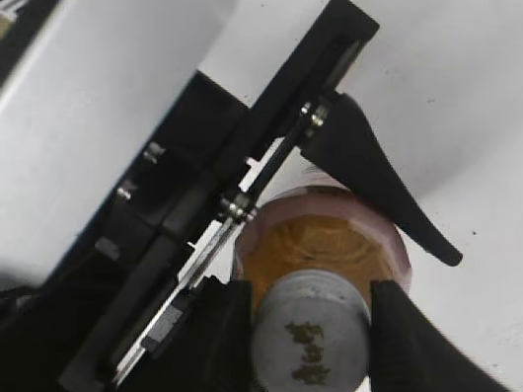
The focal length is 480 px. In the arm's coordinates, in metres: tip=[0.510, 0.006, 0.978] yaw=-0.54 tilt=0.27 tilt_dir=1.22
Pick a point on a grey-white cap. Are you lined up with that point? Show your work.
Grey-white cap: pixel (311, 338)
Spot straight below the gripper: (313, 319)
Gap right in the picture ≈ 0.000 m
Gap up in the picture ≈ 0.001 m
Picture right, in the arm's axes = (cos(yaw), sin(yaw)) = (cos(-0.54), sin(-0.54)) = (0.858, -0.514)
Picture up, in the arm's axes = (-sin(yaw), cos(yaw)) = (0.514, 0.858)
Move = gap right * picture right + gap up * picture up = 0.000 * (0.858, -0.514) + 0.001 * (0.514, 0.858) = (0.001, 0.001) m
Goal = tip + move = (0.510, 0.006) + (0.001, 0.001) = (0.511, 0.007) m
Length of the move = sqrt(0.001^2 + 0.001^2) = 0.001 m
Lined up (within 0.02 m)? 0.001 < 0.02, so yes
